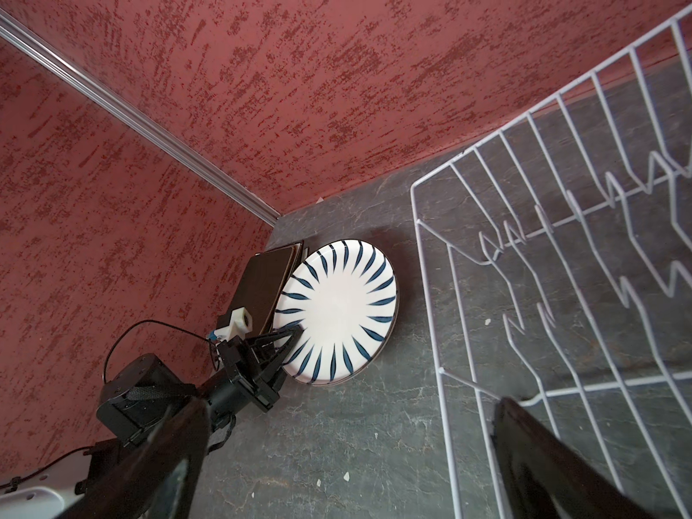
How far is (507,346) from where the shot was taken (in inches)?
11.75

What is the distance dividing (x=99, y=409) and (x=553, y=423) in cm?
44.0

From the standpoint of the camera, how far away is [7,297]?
552 mm

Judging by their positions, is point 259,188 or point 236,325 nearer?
point 236,325

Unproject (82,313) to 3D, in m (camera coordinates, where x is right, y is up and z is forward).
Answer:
(-0.559, -0.107, 0.623)

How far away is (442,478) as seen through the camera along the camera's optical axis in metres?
0.29

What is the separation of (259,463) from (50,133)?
0.75 metres

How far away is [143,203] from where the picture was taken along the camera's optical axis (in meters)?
0.72

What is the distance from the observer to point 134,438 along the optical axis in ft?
1.08

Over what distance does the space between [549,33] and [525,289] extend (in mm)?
288

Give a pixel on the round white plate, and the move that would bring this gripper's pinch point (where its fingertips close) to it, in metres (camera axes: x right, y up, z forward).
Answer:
(341,310), offset (-0.005, -0.021, 0.335)

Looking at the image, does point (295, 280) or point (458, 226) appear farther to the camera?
point (295, 280)

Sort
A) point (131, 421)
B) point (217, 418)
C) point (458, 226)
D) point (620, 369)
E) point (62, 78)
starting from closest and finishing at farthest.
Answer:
point (620, 369)
point (131, 421)
point (217, 418)
point (458, 226)
point (62, 78)

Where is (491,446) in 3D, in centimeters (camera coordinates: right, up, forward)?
(13.2, -15.8, 26.8)

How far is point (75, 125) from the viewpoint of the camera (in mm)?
640

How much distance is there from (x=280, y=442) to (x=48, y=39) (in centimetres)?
86.1

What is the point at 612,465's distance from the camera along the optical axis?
0.21 meters

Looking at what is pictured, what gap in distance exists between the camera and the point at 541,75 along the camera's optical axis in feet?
1.25
